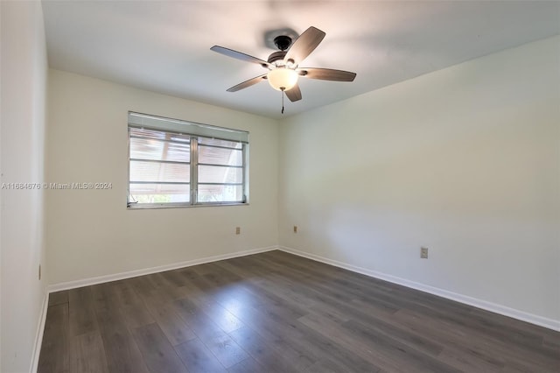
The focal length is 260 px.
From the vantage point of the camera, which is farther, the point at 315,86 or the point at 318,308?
the point at 315,86

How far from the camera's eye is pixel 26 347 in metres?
1.39

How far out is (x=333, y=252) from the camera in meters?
3.81

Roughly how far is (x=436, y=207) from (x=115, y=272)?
382 cm

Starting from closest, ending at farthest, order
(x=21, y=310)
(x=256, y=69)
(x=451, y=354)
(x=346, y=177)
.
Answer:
(x=21, y=310) < (x=451, y=354) < (x=256, y=69) < (x=346, y=177)

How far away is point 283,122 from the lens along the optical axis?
15.5 feet

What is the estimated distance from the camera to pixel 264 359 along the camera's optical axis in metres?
1.71

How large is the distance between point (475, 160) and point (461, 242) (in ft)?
2.72

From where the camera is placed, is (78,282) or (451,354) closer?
(451,354)

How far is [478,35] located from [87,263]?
4.50 meters

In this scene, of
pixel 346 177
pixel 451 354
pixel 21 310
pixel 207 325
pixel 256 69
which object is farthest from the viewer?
pixel 346 177

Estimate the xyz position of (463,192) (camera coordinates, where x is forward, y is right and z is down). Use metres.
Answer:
(2.61, 1.86, 0.06)

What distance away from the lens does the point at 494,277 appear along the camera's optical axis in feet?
7.90

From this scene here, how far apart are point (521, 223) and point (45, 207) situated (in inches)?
180

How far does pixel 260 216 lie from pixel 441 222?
2763 millimetres

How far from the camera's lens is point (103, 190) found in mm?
3080

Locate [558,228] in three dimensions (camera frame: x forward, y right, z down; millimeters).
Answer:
(2121, 2305, 351)

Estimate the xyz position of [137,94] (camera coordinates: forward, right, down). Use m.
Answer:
(3.30, -1.83, -1.19)

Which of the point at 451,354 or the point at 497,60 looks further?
the point at 497,60

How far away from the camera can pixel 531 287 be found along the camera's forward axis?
222 cm

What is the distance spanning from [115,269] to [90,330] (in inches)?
48.3

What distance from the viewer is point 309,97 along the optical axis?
11.7ft

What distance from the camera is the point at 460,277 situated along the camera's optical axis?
261 cm
